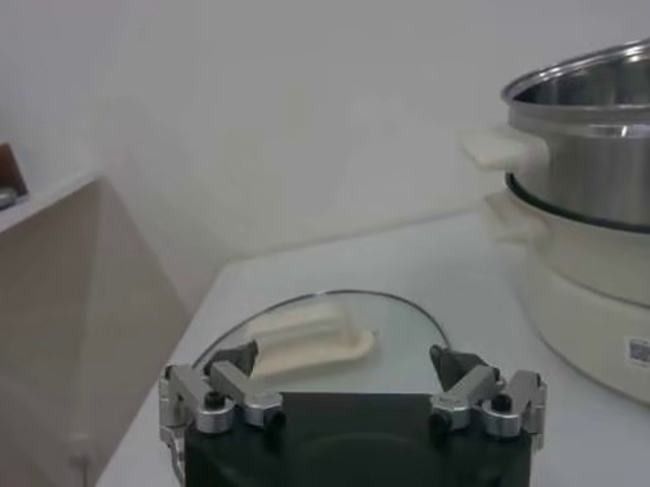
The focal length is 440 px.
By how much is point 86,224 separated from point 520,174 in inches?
27.37

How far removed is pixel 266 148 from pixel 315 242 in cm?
17.0

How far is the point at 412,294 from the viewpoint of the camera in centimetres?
51.9

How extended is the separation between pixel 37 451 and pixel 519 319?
1127mm

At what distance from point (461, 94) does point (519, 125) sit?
1.077ft

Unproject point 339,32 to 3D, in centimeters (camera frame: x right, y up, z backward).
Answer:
(2.0, 28.5, -58.8)

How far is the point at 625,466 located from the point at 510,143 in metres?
0.23

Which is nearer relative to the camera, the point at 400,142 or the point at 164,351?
the point at 400,142

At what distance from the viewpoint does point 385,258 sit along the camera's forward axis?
613mm

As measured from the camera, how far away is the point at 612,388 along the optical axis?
326mm

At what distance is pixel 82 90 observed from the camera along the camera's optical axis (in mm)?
649

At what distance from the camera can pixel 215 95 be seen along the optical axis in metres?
0.64

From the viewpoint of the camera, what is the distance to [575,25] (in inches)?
22.08

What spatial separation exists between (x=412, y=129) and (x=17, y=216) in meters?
0.55

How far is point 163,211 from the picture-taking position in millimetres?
722

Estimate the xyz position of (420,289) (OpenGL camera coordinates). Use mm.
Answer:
(115, -55, -524)

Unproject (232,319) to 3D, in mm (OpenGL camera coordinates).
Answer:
(-121, -99, -570)

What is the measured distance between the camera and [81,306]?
32.28 inches

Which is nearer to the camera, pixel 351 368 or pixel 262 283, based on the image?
pixel 351 368

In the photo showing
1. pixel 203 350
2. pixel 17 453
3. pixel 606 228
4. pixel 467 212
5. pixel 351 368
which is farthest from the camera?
pixel 17 453

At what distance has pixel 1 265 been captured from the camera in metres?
0.79

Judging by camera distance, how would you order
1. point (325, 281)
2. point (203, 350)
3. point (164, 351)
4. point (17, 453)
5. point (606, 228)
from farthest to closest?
point (17, 453) > point (164, 351) > point (325, 281) > point (203, 350) > point (606, 228)

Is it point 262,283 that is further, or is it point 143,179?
point 143,179
